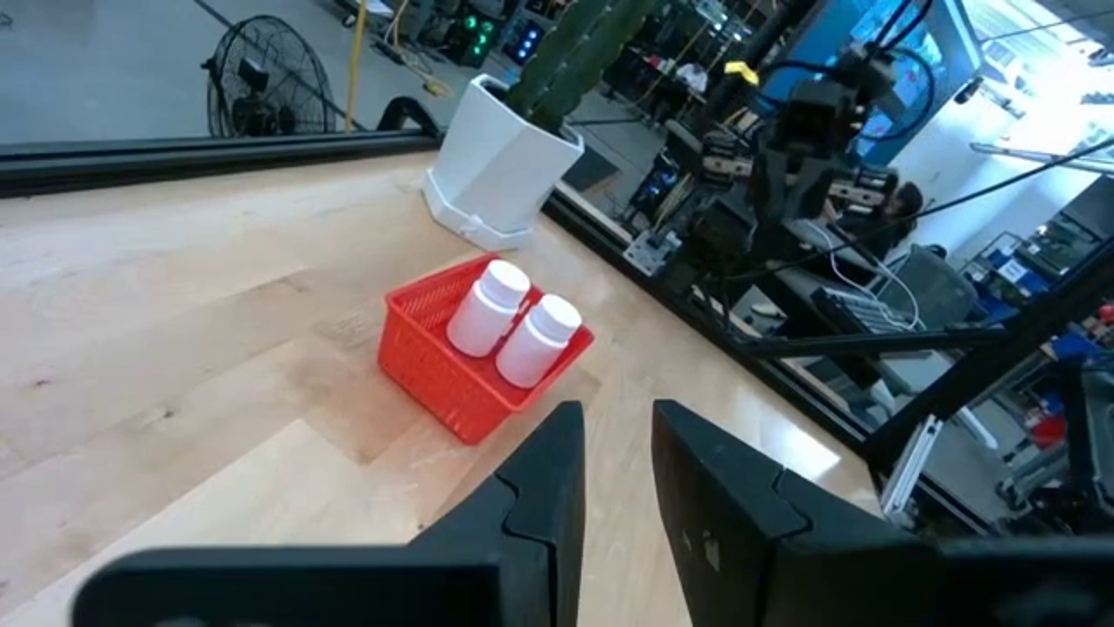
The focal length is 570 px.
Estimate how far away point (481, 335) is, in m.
0.433
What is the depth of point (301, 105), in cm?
172.3
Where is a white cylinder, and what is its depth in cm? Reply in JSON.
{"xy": [481, 321], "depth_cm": 42.4}
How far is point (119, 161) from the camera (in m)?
0.366
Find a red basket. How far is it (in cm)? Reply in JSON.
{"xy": [455, 382], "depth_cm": 35.2}
